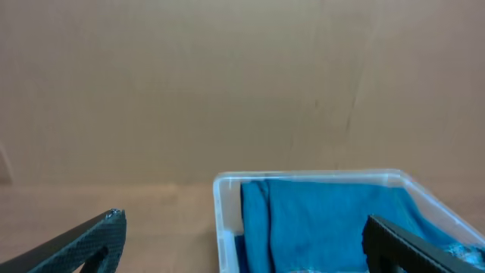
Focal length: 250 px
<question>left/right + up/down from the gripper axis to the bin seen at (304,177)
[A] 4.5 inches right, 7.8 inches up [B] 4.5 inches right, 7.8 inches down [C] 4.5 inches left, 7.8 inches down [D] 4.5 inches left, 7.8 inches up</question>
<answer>B</answer>
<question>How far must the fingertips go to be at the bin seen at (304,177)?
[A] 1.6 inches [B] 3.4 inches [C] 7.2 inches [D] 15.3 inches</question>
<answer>D</answer>
